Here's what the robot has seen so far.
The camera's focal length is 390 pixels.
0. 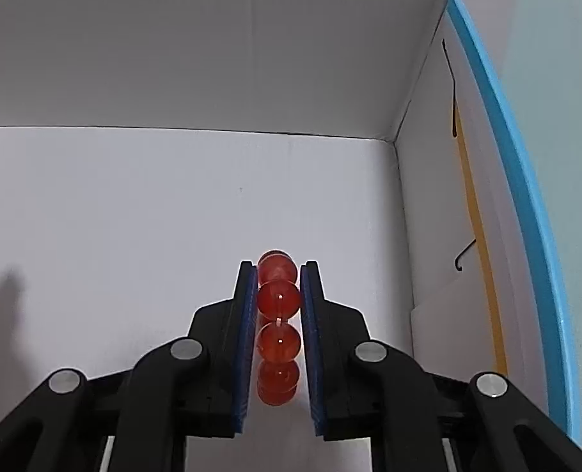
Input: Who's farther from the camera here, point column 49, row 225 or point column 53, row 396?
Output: It's point column 49, row 225.
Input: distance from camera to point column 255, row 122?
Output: 238 millimetres or so.
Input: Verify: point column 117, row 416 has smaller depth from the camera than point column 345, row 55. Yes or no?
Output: yes
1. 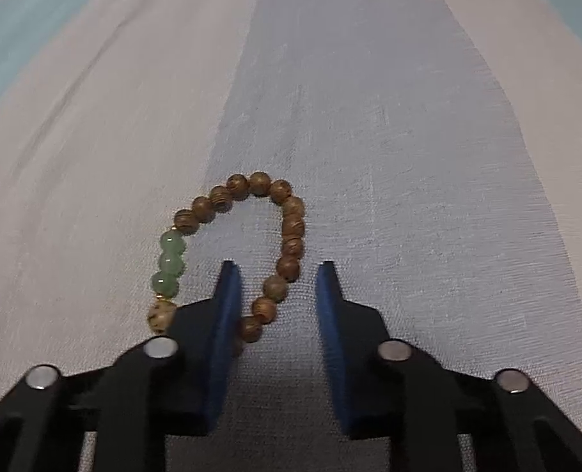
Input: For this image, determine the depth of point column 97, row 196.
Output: 143 millimetres, roughly.
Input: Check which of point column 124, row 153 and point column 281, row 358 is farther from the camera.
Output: Looks like point column 124, row 153.
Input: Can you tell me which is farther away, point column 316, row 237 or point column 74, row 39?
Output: Point column 74, row 39 is the farther one.
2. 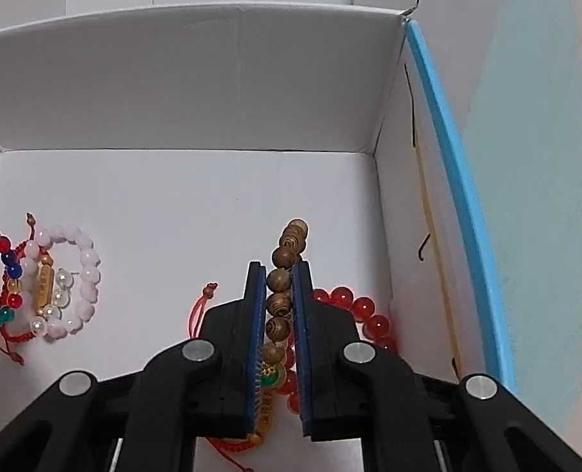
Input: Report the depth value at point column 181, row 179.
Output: I'd say 269 millimetres.
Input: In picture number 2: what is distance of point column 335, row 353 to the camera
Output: About 81 millimetres from the camera.
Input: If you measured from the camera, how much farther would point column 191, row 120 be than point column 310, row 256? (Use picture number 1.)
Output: It's 33 millimetres deeper.
